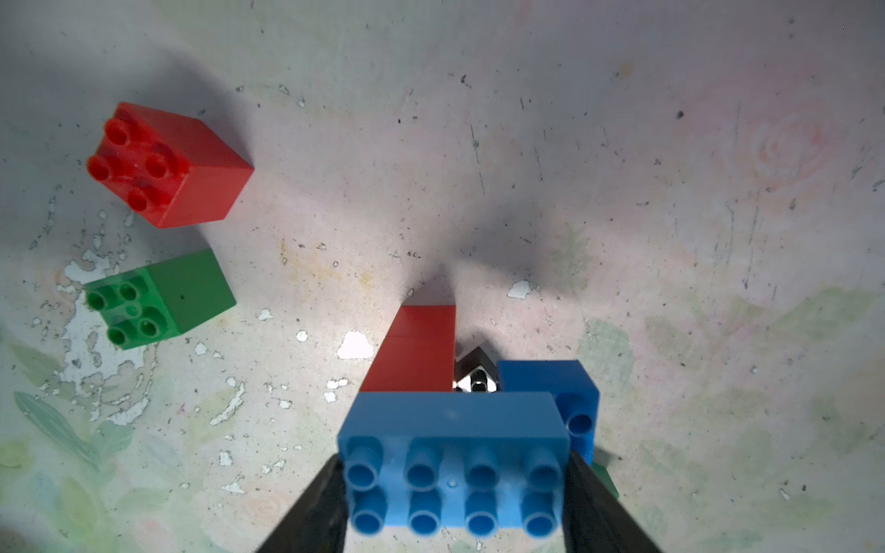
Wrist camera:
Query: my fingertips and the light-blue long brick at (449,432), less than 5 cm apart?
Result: yes
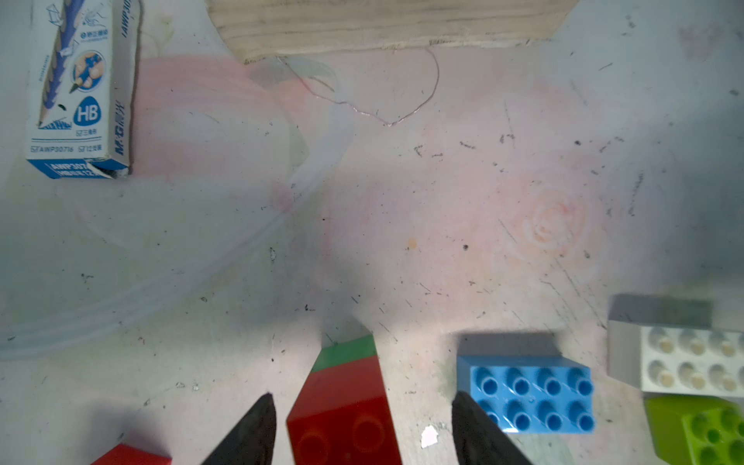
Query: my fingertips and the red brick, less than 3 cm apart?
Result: yes
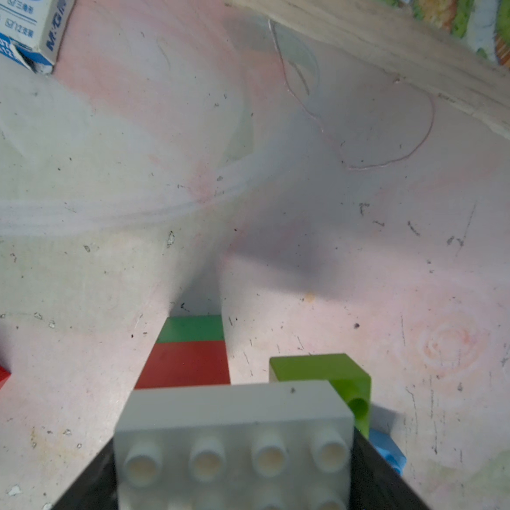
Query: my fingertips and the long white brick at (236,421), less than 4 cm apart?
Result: yes
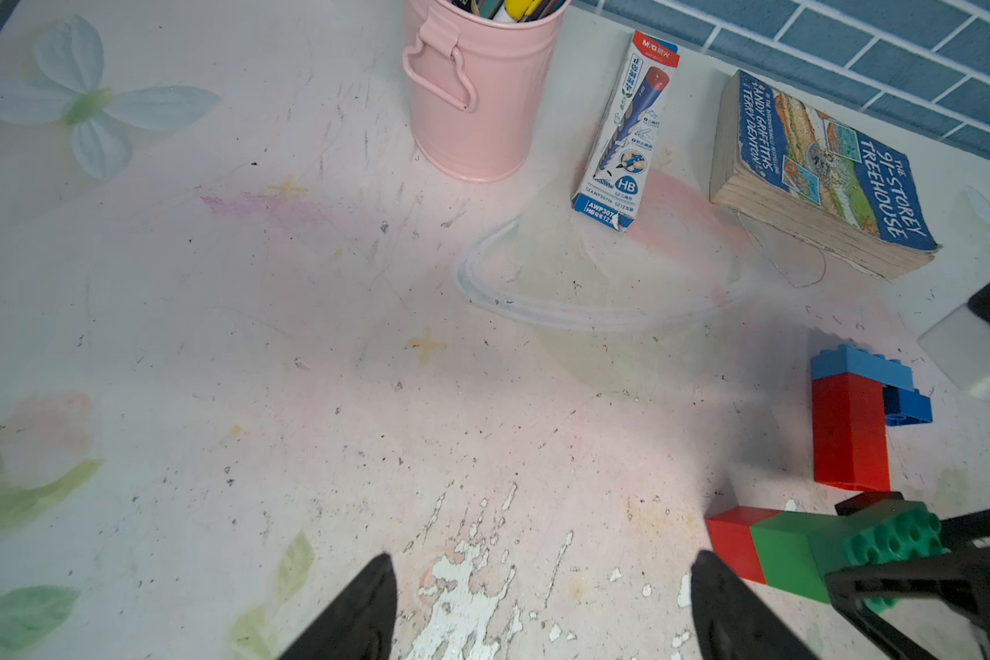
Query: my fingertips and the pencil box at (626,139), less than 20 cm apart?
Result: no
